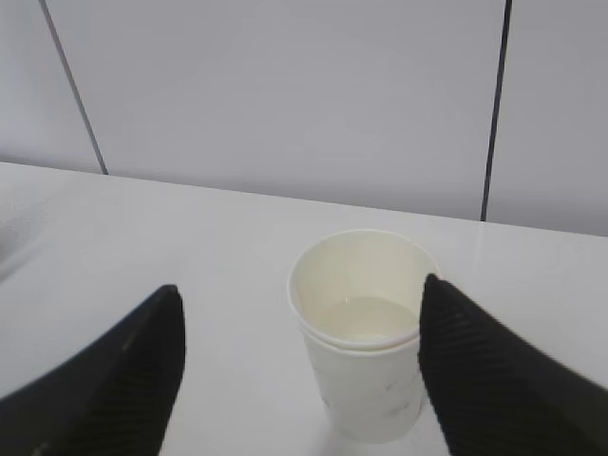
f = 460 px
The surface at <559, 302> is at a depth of 300 mm.
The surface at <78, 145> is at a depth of 540 mm.
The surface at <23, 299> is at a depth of 369 mm.
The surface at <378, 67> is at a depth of 360 mm.
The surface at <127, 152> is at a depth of 516 mm.
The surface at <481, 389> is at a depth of 87 mm.
